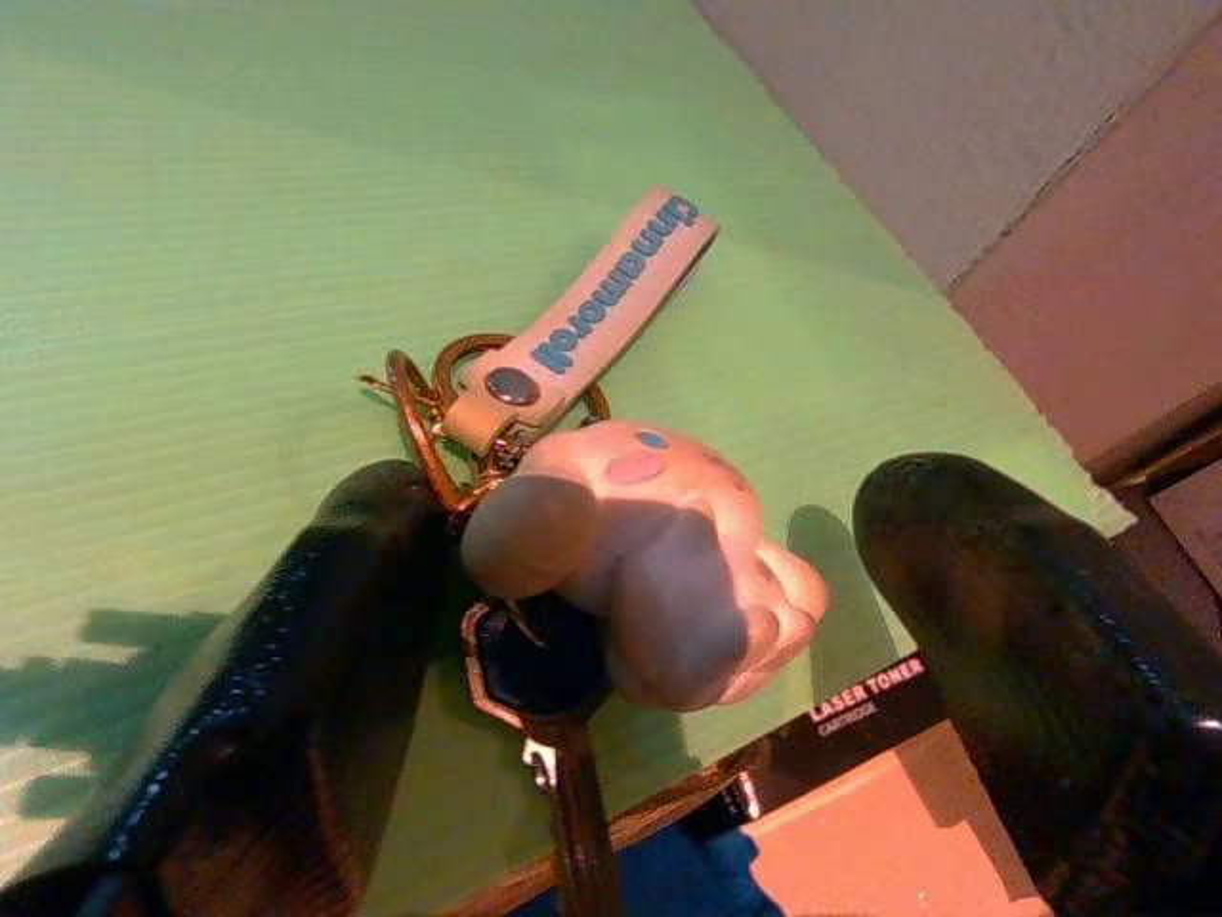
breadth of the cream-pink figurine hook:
2.6 centimeters
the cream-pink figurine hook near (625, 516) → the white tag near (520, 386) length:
3.0 centimeters
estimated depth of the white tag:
11.0 centimeters
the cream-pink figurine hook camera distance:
9.0 centimeters
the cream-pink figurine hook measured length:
4.0 centimeters
